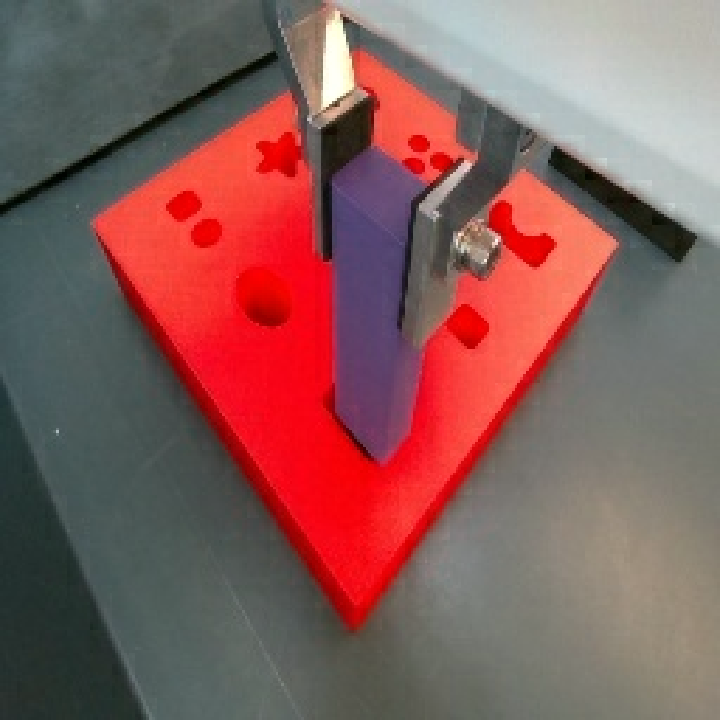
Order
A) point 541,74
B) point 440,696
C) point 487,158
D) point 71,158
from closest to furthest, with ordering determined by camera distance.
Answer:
point 541,74, point 487,158, point 440,696, point 71,158

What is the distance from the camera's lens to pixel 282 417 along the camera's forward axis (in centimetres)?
20.9

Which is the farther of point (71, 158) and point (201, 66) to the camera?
point (201, 66)

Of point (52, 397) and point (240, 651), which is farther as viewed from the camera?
point (52, 397)

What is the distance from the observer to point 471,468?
245 mm

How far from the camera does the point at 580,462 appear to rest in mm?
257

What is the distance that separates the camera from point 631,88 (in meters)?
0.060

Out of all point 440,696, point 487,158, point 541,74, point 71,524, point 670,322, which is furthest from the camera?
point 670,322

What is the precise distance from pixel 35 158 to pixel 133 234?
0.504ft

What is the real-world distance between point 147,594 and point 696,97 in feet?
0.806

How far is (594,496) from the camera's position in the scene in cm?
24.8

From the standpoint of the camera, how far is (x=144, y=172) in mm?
355

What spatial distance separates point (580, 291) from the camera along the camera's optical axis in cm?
24.9

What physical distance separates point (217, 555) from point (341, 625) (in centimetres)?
6.9

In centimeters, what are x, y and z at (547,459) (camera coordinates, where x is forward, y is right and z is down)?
(25.7, 11.4, 4.2)

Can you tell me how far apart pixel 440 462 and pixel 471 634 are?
0.229 feet

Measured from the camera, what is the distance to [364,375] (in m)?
0.168

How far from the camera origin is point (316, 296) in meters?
0.241

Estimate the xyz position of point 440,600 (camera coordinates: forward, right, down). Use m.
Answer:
(0.221, 0.045, 0.090)

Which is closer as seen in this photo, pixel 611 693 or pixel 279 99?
pixel 611 693

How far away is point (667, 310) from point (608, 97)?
310 millimetres

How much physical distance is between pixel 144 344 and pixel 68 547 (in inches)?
3.93

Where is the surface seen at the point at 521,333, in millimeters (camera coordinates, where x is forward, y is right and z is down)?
(234, 91, -12)
